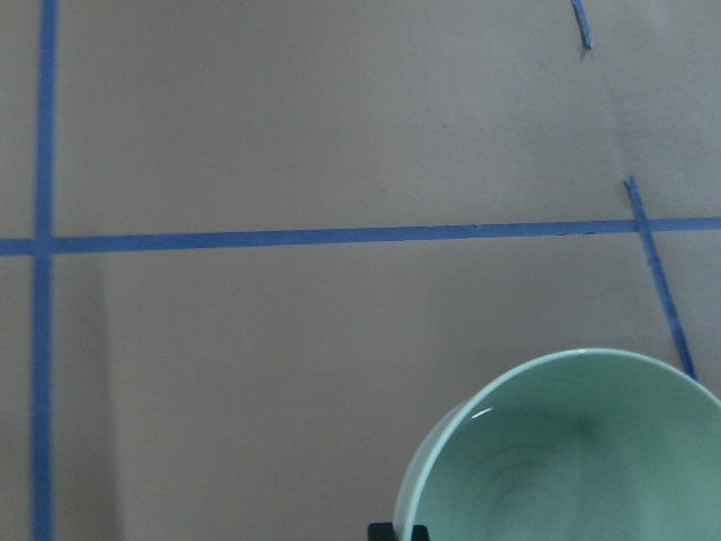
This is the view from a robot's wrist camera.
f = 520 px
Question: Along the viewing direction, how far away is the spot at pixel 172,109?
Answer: 13.0 in

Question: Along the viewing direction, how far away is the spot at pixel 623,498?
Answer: 8.4 in

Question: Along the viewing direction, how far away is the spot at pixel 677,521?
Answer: 7.9 in

